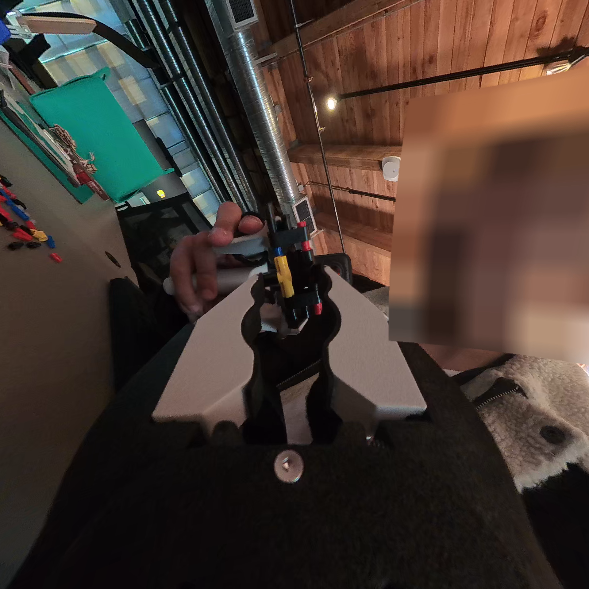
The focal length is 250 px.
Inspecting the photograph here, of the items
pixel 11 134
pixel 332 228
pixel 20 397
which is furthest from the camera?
pixel 332 228

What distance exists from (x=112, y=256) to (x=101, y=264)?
92 mm

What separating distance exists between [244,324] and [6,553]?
0.368 ft

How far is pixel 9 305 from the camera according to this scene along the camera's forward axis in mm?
160

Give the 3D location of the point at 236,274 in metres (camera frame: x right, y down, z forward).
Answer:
(-0.054, -0.018, 0.231)

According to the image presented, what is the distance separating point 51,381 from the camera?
0.149 metres

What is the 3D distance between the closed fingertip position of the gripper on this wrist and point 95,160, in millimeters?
1275

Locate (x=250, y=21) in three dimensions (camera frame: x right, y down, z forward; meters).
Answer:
(-0.465, -2.863, 2.592)

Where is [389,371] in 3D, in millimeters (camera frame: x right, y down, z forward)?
(29, 23, 74)

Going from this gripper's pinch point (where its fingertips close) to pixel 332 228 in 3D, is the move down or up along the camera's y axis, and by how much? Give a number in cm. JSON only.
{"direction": "up", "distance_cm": 114.0}

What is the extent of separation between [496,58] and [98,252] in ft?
9.436

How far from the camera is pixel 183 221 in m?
1.261

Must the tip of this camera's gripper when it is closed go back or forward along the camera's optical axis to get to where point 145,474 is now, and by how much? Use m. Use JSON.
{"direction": "back", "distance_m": 0.103}

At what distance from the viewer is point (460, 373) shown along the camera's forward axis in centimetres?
28.7

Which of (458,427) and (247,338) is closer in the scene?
(458,427)

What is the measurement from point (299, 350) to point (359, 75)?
351.4 centimetres

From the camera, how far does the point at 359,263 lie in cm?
495.4

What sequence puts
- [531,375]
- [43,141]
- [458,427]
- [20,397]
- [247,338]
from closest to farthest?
1. [458,427]
2. [247,338]
3. [20,397]
4. [531,375]
5. [43,141]

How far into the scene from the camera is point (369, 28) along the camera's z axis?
2364 millimetres

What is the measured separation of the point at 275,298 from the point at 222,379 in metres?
0.133

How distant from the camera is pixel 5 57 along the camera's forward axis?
30.67 inches

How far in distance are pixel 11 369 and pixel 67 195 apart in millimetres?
503

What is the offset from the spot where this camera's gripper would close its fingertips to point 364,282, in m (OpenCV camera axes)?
(0.128, -0.008, 0.297)

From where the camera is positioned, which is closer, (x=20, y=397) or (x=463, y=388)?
(x=20, y=397)

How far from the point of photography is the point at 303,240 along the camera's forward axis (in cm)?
14.6

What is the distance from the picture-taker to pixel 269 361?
338mm

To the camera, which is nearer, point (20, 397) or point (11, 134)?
point (20, 397)
